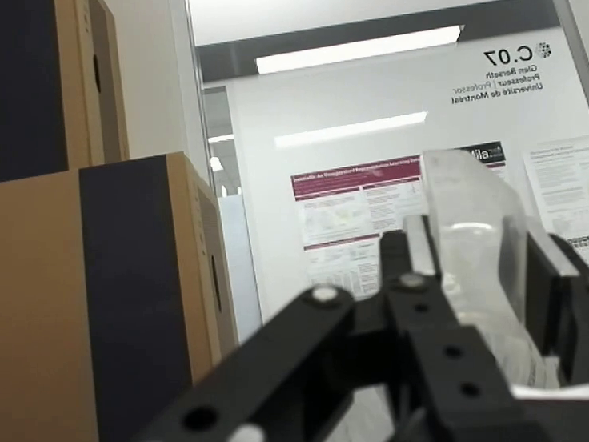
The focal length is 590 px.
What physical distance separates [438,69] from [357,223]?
82.3 centimetres

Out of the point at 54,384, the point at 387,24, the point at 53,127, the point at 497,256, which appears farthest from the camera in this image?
the point at 387,24

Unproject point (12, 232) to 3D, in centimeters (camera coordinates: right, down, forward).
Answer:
(-50.6, 1.9, 112.5)

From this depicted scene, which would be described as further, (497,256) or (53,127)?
(53,127)

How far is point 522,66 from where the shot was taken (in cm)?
266.1

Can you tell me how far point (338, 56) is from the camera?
2568mm

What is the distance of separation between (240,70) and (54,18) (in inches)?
49.65

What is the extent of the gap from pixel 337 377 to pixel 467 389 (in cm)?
3.7

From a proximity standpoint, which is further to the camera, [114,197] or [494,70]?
[494,70]

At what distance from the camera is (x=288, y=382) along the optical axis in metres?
0.104

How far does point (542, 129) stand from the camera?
2.687 m

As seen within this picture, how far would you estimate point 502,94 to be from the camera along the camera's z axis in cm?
267.6

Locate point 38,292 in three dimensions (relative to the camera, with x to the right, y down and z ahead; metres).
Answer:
(-0.449, 0.126, 1.104)

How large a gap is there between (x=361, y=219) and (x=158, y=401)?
181.2 centimetres

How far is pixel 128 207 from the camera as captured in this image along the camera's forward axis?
44.89 inches

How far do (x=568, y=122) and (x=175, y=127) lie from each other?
1.861 m

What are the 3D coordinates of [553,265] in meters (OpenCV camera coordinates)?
(0.063, 0.011, 0.137)

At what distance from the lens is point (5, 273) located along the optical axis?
1.110 m

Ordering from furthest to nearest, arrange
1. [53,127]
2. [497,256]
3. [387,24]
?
[387,24], [53,127], [497,256]

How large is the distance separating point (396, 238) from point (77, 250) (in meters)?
1.054

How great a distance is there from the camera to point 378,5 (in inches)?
96.55

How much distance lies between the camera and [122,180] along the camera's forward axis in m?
1.153

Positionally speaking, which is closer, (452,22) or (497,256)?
(497,256)
